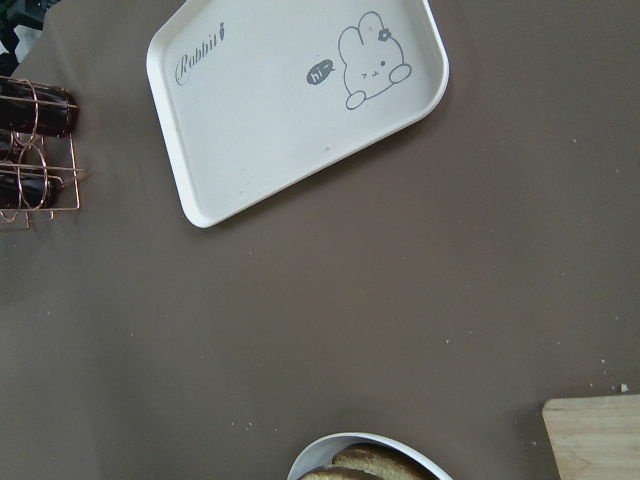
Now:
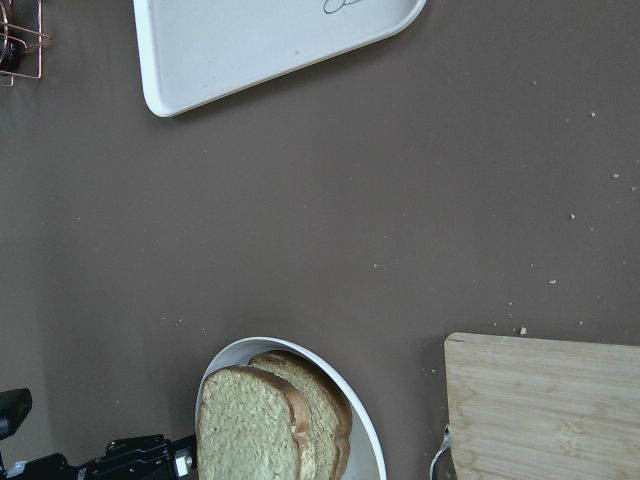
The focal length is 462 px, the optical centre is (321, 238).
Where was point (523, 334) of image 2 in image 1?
[625, 391]
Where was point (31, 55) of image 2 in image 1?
[67, 189]
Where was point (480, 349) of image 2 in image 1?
[584, 415]
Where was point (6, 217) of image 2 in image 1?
[59, 344]
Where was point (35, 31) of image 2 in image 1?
[69, 167]
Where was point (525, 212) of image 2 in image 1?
[595, 266]
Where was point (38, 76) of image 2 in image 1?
[76, 207]
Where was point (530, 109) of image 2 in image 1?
[575, 166]
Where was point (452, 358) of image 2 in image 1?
[555, 429]
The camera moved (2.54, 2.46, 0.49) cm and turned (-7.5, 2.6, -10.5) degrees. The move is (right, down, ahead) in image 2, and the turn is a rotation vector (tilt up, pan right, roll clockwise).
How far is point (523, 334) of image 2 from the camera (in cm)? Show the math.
Same point in image 1: (625, 391)
Lens distortion: small
Without the rotation = (625, 391) rotated by (7.5, -2.6, 10.5) degrees = (560, 370)
Parallax in x = 560 - 523 = 37 px
Pixels from centre = 560 - 321 = 239 px
Depth = (focal length × move right - pixels from centre × move ahead) / parallax = (462 × 2.54 - 239 × 0.49) / 37 = (1173.48 - 117.11) / 37 = 1056.37 / 37 = 28.6 cm
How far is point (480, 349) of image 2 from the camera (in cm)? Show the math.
Same point in image 1: (584, 415)
Lens distortion: small
Without the rotation = (584, 415) rotated by (7.5, -2.6, 10.5) degrees = (517, 385)
Parallax in x = 517 - 480 = 37 px
Pixels from centre = 517 - 321 = 196 px
Depth = (focal length × move right - pixels from centre × move ahead) / parallax = (462 × 2.54 - 196 × 0.49) / 37 = (1173.48 - 96.04) / 37 = 1077.44 / 37 = 29.1 cm
